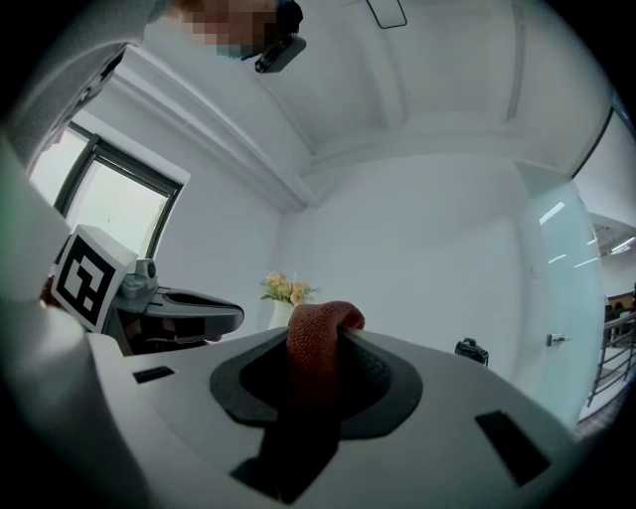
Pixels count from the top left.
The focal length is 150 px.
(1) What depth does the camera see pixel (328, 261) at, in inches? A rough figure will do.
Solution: 49 in
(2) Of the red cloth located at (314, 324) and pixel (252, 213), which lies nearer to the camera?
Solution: the red cloth located at (314, 324)
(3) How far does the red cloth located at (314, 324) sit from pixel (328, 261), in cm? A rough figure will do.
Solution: 115 cm
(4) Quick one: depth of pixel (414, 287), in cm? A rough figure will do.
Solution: 85 cm
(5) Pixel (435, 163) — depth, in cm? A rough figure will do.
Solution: 98 cm
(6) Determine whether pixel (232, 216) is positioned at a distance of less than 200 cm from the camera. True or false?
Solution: true
